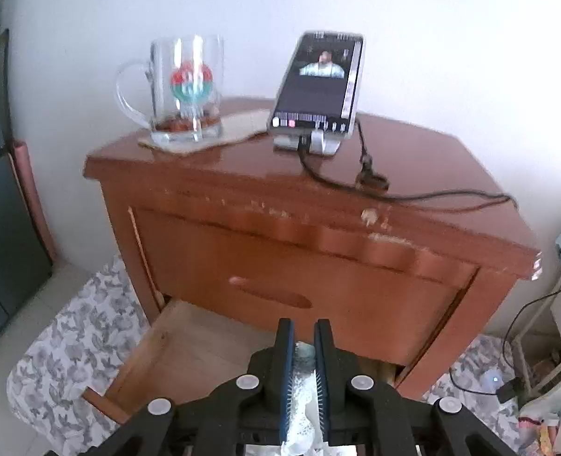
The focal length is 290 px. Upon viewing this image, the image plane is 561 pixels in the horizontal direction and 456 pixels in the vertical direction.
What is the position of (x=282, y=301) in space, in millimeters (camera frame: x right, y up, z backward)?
(2, -85, -323)

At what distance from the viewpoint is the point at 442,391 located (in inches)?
20.25

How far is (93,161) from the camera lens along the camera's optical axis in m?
0.276

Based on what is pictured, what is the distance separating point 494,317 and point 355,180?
2.496ft

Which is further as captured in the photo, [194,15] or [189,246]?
[194,15]

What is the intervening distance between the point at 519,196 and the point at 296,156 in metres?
0.557

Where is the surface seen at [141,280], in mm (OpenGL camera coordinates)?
(-214, -76, -396)

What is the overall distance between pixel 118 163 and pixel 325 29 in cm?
46.7

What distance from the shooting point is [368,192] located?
0.684 ft

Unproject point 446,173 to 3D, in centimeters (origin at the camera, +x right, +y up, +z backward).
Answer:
(18.2, 6.4, -27.4)

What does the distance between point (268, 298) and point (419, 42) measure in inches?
20.95

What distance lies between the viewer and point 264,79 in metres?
0.569

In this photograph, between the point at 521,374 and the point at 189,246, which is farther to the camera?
the point at 521,374

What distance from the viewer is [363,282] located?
0.267m

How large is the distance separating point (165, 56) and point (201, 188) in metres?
0.147

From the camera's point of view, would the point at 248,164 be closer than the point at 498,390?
Yes

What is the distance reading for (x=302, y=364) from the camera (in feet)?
0.368

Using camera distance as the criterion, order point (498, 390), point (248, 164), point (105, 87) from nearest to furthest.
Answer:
point (248, 164) → point (498, 390) → point (105, 87)

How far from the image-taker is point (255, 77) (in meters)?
0.572

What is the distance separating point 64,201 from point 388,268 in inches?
57.72

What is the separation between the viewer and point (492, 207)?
0.706 ft

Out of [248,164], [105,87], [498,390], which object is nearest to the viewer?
[248,164]

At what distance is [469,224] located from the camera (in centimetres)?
18.3
